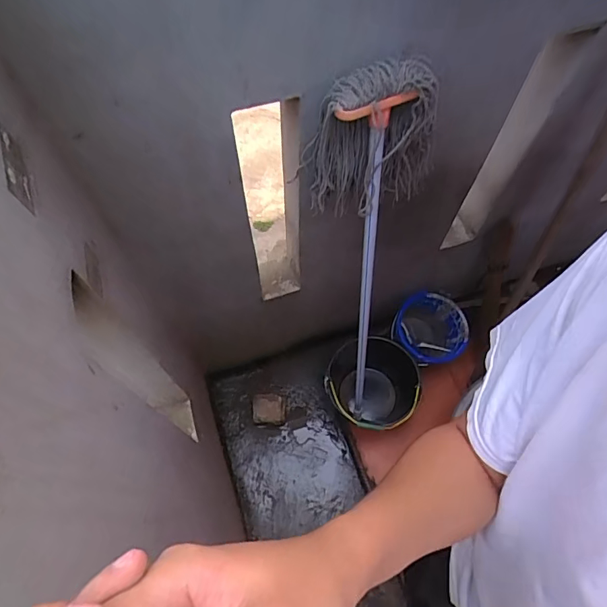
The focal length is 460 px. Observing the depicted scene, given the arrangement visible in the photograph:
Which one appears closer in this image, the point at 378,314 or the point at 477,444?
the point at 477,444

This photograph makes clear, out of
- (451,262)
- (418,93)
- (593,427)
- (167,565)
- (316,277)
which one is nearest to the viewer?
(167,565)

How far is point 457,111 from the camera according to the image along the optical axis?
0.72 metres

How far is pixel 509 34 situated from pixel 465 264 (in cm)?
85.9

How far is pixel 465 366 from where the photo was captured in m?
1.50

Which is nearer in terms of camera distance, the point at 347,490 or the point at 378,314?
the point at 347,490

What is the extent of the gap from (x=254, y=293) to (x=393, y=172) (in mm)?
517

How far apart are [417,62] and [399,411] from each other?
1.23m

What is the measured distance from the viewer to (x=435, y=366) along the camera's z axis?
1474mm

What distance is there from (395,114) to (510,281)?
3.959ft

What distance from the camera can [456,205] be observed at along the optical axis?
108.4cm

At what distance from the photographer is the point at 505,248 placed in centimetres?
133.1

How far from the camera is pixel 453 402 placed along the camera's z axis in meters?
1.51

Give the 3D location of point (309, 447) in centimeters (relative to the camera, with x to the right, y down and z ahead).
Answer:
(2.1, 48.6, 154.7)

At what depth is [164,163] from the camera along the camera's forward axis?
730 millimetres

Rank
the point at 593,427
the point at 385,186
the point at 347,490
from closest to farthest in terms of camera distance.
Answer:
the point at 593,427 → the point at 385,186 → the point at 347,490

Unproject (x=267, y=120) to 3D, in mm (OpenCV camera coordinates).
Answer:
(-190, -956, 2406)

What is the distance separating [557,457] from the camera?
299mm

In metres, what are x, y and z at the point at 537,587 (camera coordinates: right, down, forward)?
(0.176, 0.214, 0.345)

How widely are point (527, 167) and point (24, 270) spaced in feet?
3.22

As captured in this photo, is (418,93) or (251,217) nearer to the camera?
(418,93)

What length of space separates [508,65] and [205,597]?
757 mm

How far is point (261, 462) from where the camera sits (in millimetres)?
1532
